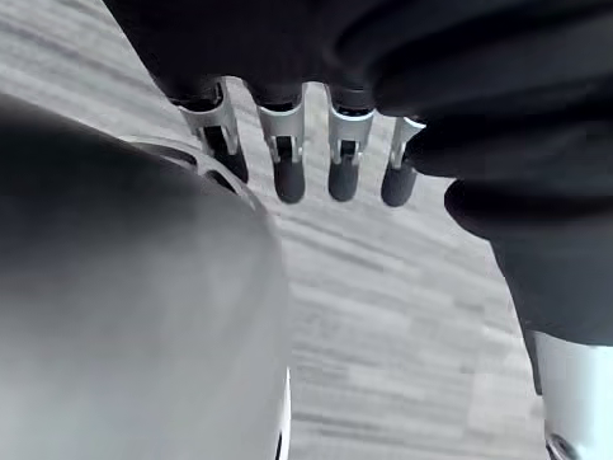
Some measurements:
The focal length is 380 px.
Query: Depth of point (514, 252) from the viewer (metres)? Just the number.
Result: 0.079
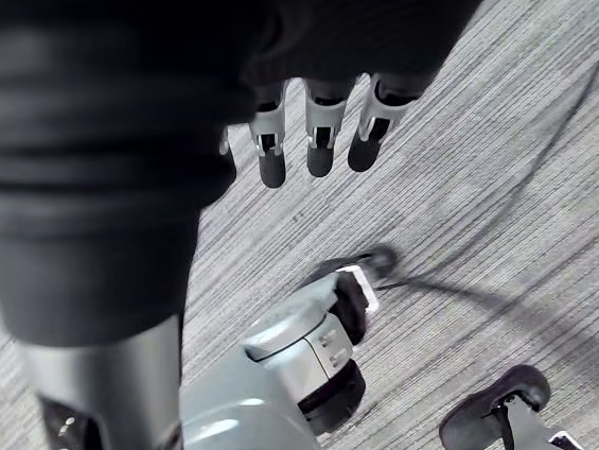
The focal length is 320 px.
Query: Depth of point (443, 274) from the viewer (metres)? Just the number.
Result: 0.568
